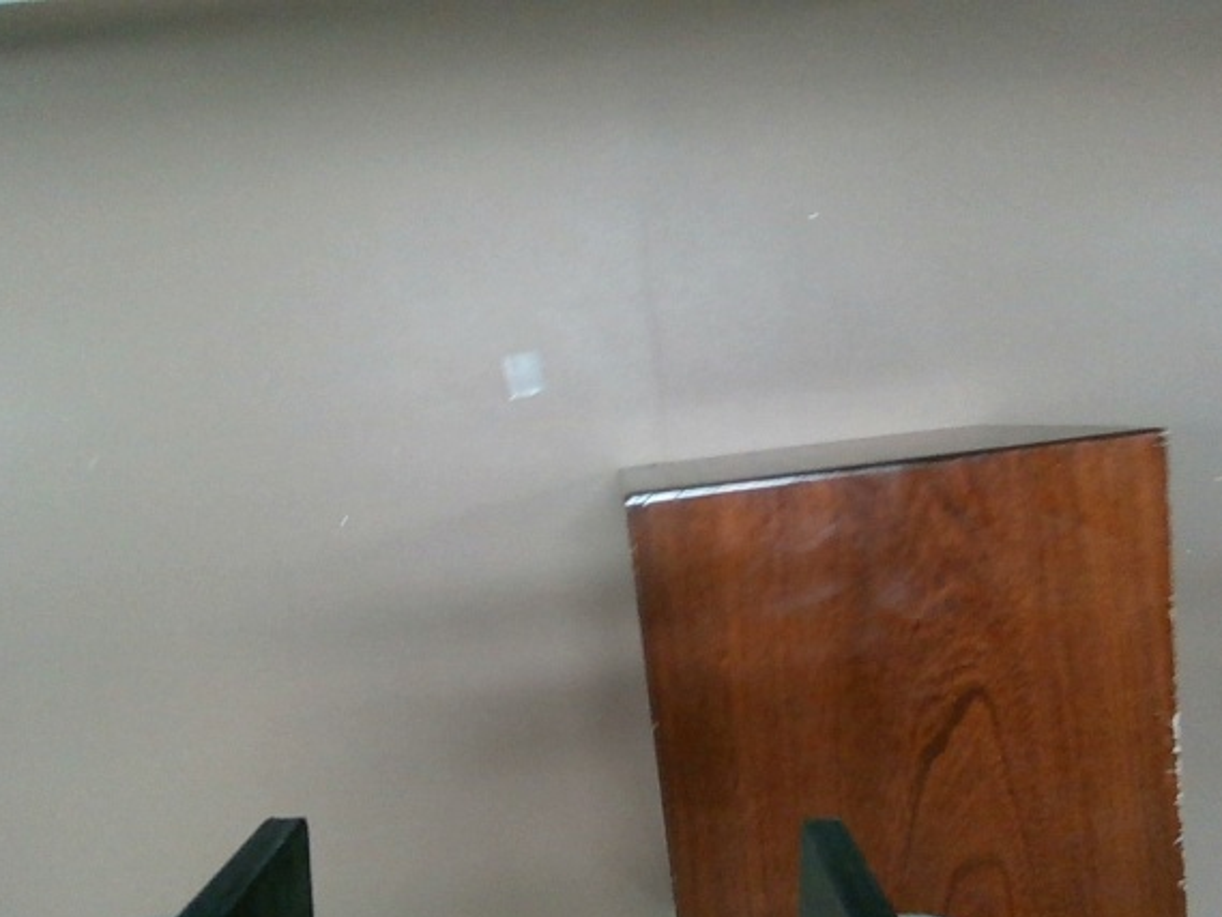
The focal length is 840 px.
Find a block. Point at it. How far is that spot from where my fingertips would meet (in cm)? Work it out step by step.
Where the fingertips would meet: at (555, 839), depth ≈ 16.4 cm
Block: at (909, 643), depth ≈ 39.5 cm
Forward = object depth − fingertip depth = 39.5 − 16.4 = 23.1 cm
Right of the fingertips ≈ 15.4 cm
Down from the fingertips ≈ -0.6 cm
Distance = √(forward² + right² + down²) = √(23.1² + 15.4² + (-0.6)²) = 27.8 cm
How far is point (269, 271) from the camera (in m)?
0.578
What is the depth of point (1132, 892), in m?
0.414
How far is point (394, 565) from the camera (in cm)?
60.4
